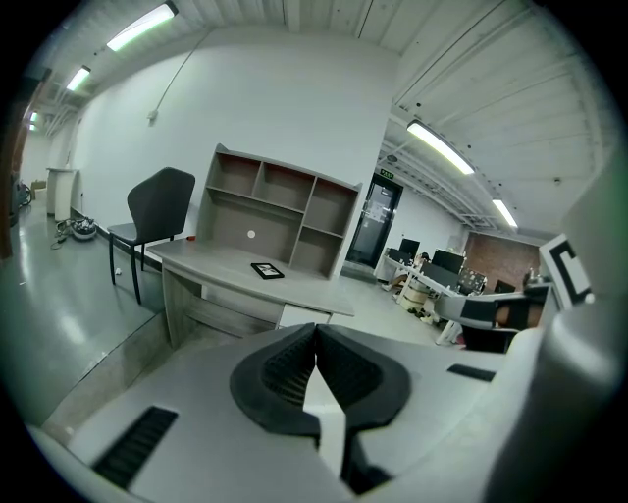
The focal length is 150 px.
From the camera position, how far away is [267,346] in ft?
0.232

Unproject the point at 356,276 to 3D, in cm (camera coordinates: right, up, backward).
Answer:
(109.4, -62.6, -363.2)

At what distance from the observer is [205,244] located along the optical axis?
30.71 inches

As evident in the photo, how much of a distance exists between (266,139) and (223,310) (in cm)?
114.1

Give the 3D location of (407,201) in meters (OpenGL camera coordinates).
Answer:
(2.556, 1.355, -3.514)

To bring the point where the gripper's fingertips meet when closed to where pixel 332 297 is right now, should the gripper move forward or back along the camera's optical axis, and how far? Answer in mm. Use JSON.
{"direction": "forward", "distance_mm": 571}

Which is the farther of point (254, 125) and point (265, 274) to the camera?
point (254, 125)

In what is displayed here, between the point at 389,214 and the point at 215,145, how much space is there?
4.034m

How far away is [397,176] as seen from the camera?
117.79 inches

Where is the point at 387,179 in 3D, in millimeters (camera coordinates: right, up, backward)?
(1952, 1924, -3464)

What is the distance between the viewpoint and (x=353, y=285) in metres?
3.114

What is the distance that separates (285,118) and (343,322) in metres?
2.054

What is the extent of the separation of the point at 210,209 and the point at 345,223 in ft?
2.869

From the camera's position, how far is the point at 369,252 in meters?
3.947

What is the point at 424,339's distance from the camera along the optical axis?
171.2cm

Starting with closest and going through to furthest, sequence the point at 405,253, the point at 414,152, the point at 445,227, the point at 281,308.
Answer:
1. the point at 281,308
2. the point at 414,152
3. the point at 405,253
4. the point at 445,227

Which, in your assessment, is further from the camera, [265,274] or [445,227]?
[445,227]

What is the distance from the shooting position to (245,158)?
0.712m

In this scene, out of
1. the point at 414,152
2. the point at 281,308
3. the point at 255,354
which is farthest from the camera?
the point at 414,152

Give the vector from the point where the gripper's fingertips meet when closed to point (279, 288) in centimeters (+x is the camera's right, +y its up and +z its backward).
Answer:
(-15.4, -10.3, -50.3)

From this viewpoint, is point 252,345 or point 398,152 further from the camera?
point 398,152

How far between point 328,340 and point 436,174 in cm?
378.3

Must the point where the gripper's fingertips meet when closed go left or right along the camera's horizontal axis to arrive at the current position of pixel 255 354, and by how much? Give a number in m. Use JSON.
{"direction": "left", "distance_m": 0.037}

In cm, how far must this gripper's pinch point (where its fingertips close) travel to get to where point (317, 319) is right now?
54.6

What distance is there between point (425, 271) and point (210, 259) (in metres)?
3.055

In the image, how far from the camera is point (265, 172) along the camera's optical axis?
800 mm

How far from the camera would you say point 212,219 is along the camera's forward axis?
86.9 centimetres
